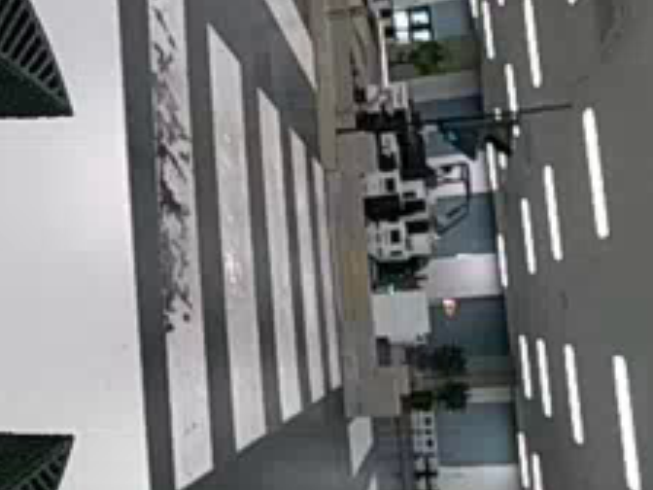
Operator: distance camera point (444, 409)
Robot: 13.40 m
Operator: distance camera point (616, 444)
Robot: 6.39 m
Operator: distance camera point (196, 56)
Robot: 3.14 m
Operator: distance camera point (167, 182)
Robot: 2.64 m
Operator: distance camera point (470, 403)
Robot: 13.30 m
